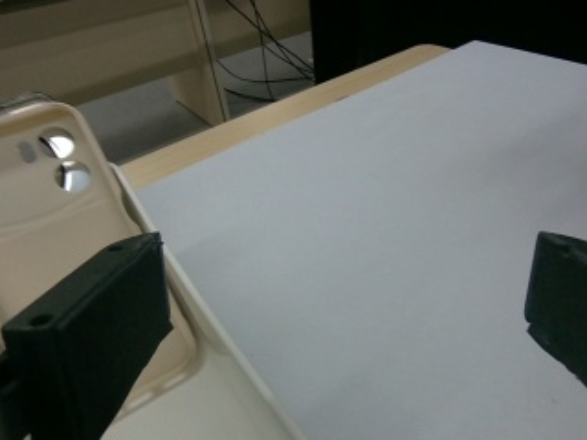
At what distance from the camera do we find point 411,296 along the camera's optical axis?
0.264 metres

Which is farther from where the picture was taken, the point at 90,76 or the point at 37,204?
the point at 90,76

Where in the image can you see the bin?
[202,321]

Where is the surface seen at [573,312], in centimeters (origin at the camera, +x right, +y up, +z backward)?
(5.7, -1.9, -7.7)

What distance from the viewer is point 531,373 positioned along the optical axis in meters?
0.215

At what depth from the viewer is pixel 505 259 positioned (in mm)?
277

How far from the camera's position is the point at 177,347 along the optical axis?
9.76 inches

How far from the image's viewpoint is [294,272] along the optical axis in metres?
0.292

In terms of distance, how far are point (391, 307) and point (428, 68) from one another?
409mm

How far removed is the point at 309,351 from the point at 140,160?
0.344 metres

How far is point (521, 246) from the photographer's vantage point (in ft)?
0.936

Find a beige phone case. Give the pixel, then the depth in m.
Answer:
[26, 209], 0.225 m

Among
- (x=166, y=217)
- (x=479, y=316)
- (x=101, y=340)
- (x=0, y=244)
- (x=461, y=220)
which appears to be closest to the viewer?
(x=101, y=340)

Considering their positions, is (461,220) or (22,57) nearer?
(461,220)

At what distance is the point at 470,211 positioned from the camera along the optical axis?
0.320 m

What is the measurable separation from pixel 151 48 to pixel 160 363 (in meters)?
1.533

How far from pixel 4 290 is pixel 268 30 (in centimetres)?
166.4

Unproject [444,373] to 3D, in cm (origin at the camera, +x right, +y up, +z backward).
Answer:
(8.7, -8.8, -22.2)

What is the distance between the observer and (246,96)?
206.8 centimetres
